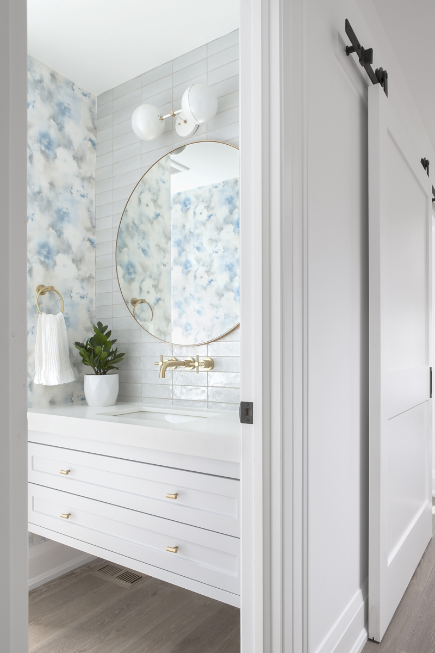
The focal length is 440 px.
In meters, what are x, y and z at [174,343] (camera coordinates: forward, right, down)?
(2.18, -0.21, 0.08)

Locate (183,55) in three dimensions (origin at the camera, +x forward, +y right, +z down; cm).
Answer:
(219, -17, -136)

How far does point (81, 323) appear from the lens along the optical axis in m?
2.44

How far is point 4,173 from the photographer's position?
0.44 meters

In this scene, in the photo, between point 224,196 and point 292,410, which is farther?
point 224,196

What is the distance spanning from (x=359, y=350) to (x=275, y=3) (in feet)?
3.55

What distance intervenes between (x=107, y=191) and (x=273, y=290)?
5.71 feet

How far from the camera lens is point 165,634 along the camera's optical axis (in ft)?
5.42

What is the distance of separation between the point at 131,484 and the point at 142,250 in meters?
1.23

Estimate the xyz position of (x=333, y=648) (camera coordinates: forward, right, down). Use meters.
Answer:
(1.31, 0.35, 0.96)

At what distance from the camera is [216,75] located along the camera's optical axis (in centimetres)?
209

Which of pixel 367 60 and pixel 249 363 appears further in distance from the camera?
pixel 367 60

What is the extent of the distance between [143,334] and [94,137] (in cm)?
120

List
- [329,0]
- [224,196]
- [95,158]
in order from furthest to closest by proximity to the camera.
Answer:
1. [95,158]
2. [224,196]
3. [329,0]

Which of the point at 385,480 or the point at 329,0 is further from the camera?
the point at 385,480

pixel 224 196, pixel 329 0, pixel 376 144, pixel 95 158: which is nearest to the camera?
pixel 329 0

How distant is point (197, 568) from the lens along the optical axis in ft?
4.67

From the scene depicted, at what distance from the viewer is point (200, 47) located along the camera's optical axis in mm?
2135

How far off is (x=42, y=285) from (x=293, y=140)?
1.58m

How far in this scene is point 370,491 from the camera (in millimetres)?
1563

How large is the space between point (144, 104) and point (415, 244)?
5.19 ft

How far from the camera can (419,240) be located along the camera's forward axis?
2.29 m

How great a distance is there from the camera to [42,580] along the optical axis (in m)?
2.07
